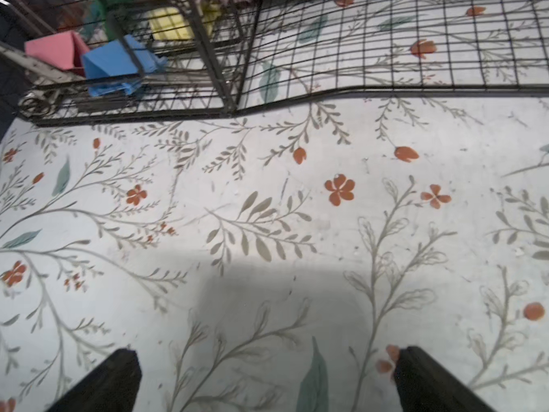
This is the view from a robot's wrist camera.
(1) Project the fingertip-to-floral-printed table covering vector onto the approach axis: how long is it, in m?
Solution: about 0.056 meters
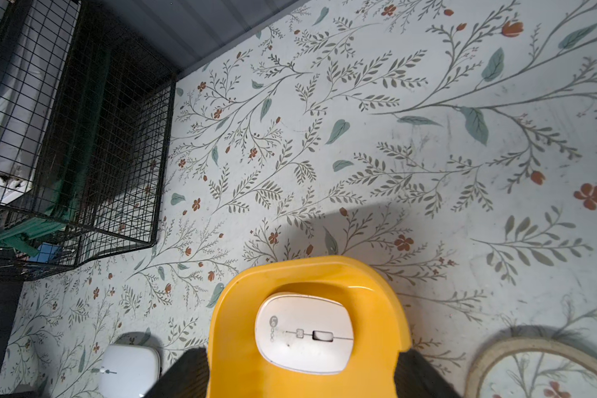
(2) Project the fingertip-to-white mouse at pixel 303,326 vector onto the approach axis: how long is it, in m?
Solution: about 0.106 meters
